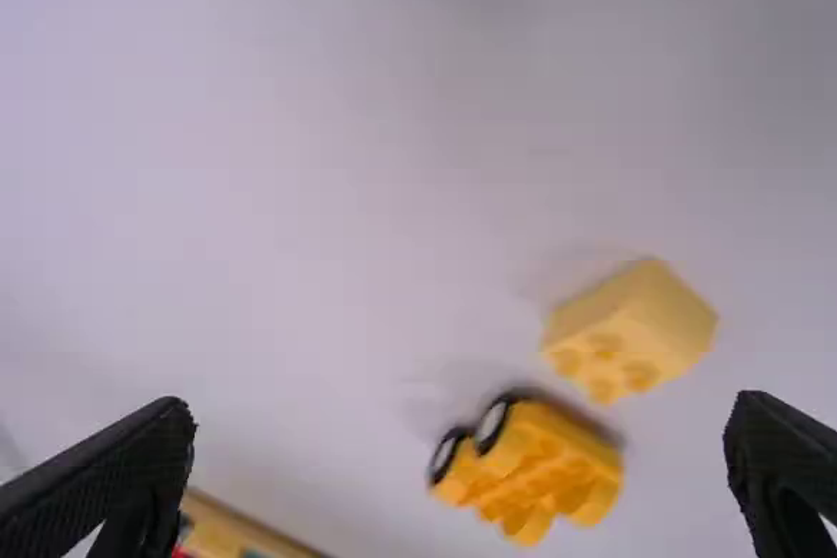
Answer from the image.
How far should you strafe to line up with the studded yellow block?
=> Right by 48 millimetres.
